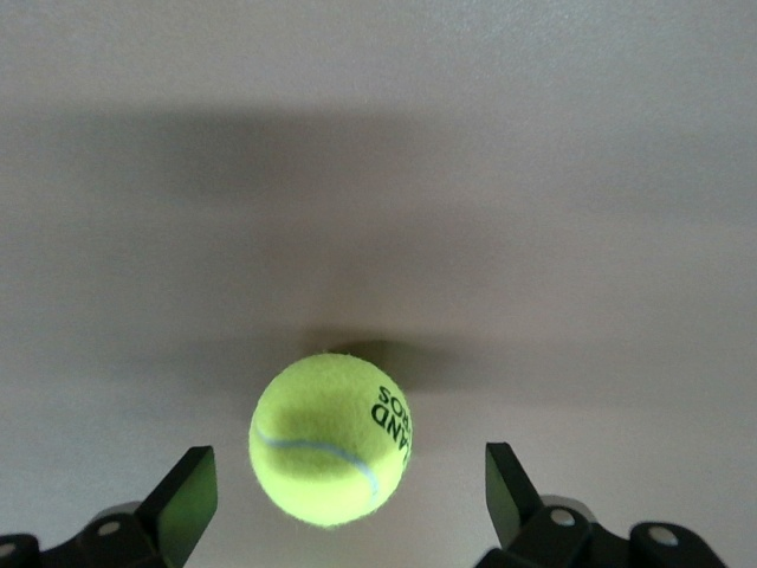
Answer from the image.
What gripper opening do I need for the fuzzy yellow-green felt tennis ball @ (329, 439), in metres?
0.062
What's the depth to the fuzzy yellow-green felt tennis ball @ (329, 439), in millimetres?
158
